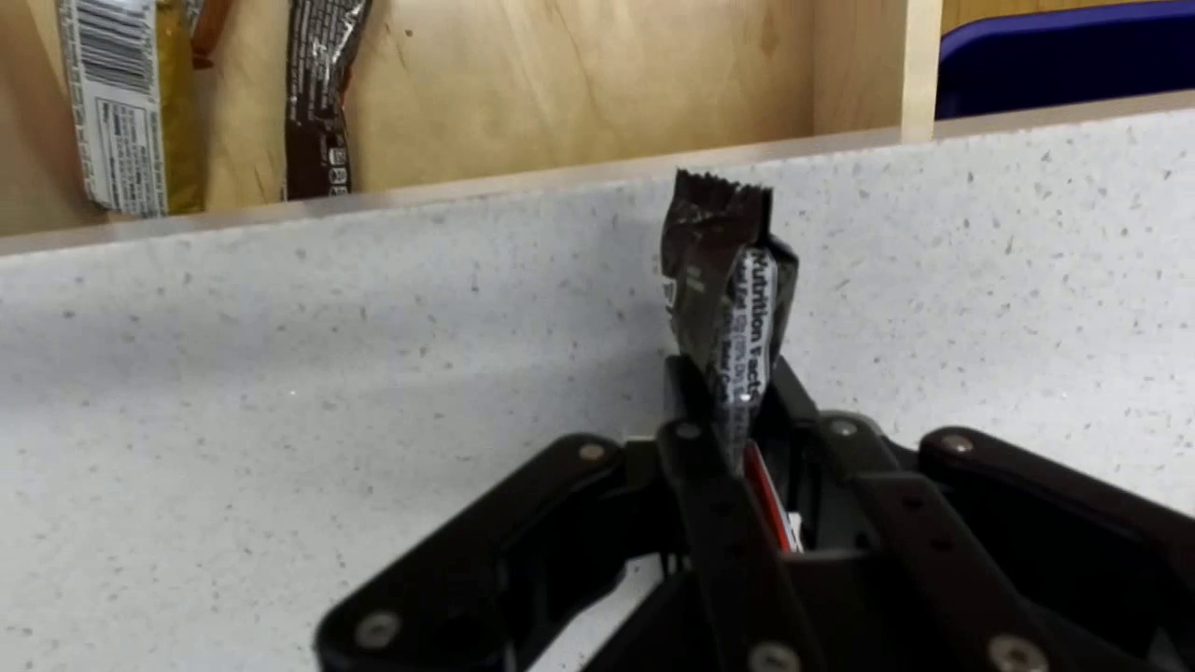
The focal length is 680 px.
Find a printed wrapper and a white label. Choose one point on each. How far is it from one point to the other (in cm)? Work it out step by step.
Printed wrapper: at (728, 267), depth ≈ 13.4 cm
White label: at (109, 45), depth ≈ 25.6 cm
Offset in the image plane ≈ 23.0 cm
Depth offset = 25.6 − 13.4 = 12.2 cm
Straight-line distance = √(offset in the image plane² + depth offset²) = √(23.0² + 12.2²) = 26.0 cm
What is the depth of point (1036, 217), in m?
0.196
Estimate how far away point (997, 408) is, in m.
0.218
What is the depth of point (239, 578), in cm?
22.1
